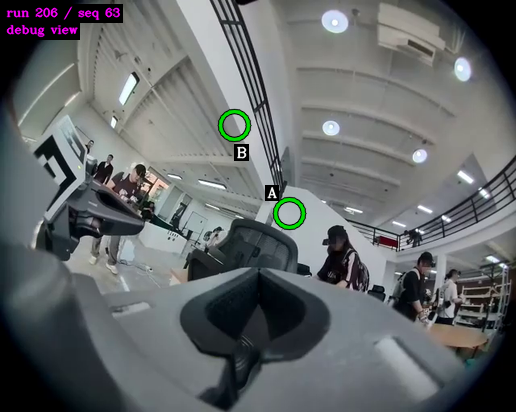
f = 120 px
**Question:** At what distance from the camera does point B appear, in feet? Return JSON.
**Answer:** {"result_ft": 4.2}

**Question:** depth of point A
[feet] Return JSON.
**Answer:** {"result_ft": 12.6}

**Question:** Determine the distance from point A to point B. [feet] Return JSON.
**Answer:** {"result_ft": 10.2}

